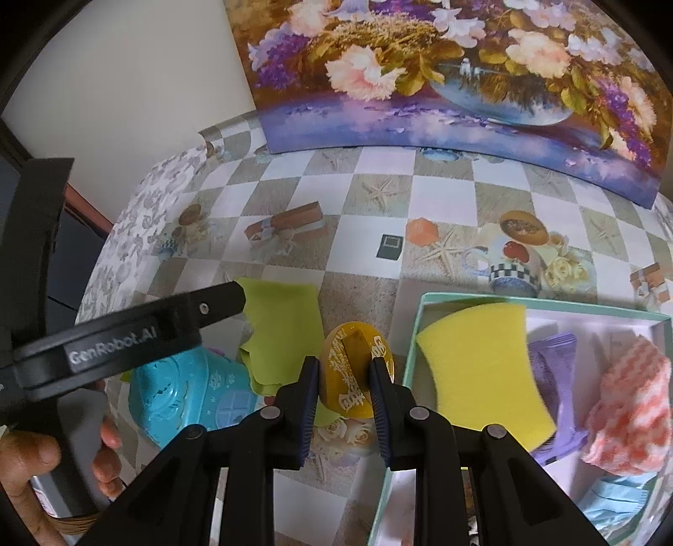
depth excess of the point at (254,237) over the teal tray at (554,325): 4.7 in
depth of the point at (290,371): 7.6 in
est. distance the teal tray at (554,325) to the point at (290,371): 8.5 in
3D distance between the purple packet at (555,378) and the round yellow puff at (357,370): 5.1 in
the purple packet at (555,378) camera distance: 4.5 in
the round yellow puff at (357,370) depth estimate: 4.6 in
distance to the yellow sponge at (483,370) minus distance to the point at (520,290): -2.0 in
